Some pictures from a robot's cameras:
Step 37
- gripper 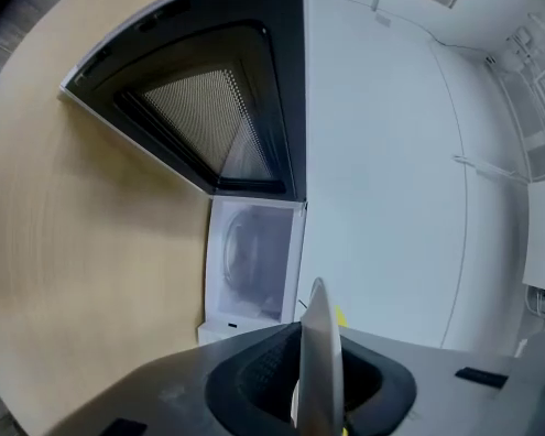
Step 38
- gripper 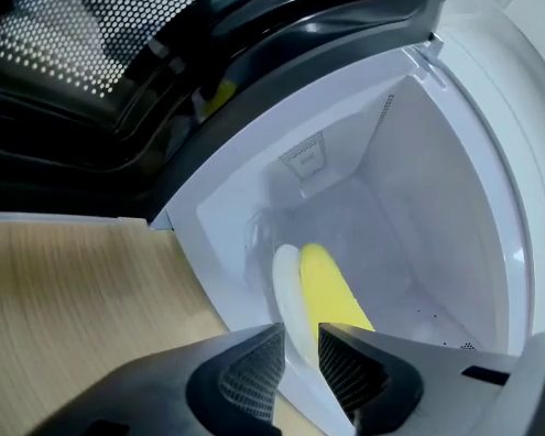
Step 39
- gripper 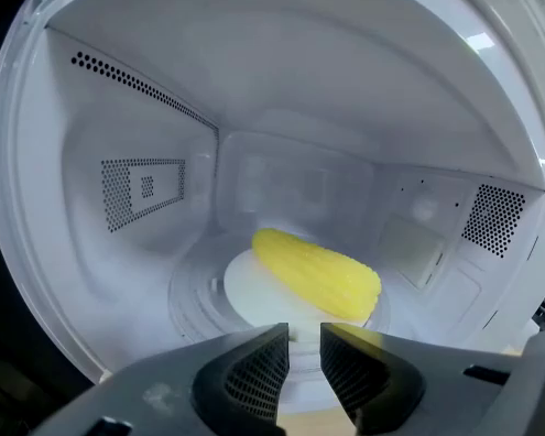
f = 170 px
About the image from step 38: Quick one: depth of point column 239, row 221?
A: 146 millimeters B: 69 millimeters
A
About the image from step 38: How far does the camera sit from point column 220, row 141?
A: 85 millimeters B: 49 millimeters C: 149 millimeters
A
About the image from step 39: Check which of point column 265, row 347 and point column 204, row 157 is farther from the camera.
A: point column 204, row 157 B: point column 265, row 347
A
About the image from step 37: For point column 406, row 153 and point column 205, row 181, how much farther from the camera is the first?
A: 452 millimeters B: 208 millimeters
A
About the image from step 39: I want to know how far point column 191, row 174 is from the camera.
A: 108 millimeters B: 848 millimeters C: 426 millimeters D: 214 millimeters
D
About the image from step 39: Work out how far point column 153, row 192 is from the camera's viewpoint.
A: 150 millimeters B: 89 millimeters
A
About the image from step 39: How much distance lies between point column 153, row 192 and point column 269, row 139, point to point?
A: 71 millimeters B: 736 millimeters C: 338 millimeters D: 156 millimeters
D
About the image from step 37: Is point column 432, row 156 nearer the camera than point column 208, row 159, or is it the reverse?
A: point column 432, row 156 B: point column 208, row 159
B
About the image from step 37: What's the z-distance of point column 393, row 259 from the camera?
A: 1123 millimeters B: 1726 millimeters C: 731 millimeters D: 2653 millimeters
C
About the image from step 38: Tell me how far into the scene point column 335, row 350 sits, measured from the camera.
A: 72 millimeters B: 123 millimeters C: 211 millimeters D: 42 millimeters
A
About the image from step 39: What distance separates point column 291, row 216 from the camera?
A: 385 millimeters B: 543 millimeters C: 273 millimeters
C
